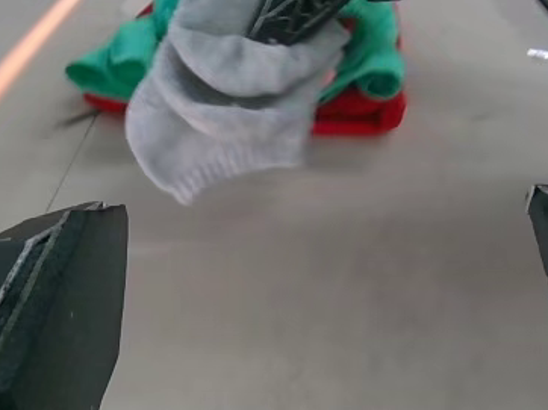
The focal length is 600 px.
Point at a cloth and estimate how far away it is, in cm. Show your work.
Position in the image: (223, 108)
Edges: (156, 56), (307, 132)
Size in pixels = √((307 − 156)² + (132 − 56)²) = 169 px
Actual size ≈ 8.2 cm
Distance = focal length × actual size / size in pixels = 600 × 8.2 / 169 = 29.1 cm
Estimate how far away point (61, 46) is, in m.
0.47
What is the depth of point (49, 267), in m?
0.07
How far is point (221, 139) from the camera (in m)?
0.28
